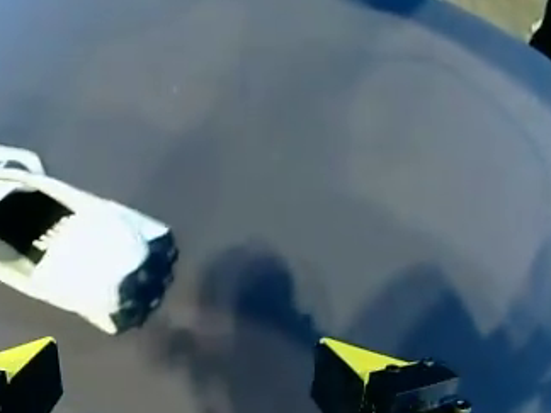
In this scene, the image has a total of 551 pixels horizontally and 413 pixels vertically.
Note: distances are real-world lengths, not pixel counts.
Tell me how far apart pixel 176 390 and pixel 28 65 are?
37.7cm

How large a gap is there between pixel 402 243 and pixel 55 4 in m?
0.475

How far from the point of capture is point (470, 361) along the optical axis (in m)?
0.248

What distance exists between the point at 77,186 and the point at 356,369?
28.2cm

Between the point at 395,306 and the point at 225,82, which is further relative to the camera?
the point at 225,82

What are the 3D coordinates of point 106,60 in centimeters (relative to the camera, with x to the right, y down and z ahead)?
(-16.5, -15.2, 31.5)

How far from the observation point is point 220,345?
0.249 metres

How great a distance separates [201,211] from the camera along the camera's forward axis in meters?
0.276

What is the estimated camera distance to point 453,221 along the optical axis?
0.278m

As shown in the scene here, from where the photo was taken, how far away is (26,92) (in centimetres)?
30.7

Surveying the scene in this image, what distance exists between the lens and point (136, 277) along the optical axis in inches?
7.65

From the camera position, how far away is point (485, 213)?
0.281 m

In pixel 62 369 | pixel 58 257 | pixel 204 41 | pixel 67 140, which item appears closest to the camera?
pixel 58 257

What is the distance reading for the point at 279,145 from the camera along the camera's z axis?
29.2 centimetres

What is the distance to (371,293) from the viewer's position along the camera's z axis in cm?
26.2

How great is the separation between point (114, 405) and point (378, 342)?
0.209 metres

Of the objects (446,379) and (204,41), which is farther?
(204,41)

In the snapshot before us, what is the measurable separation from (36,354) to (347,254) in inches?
8.97

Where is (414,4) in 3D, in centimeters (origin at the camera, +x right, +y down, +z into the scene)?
(17.0, -22.2, 34.1)

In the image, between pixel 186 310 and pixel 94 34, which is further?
pixel 94 34

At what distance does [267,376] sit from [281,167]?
0.526ft

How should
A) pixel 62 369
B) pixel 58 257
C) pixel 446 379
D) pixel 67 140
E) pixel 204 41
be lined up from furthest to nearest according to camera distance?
pixel 204 41, pixel 67 140, pixel 62 369, pixel 58 257, pixel 446 379

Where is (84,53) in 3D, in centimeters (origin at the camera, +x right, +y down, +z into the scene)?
(-19.5, -16.7, 31.9)
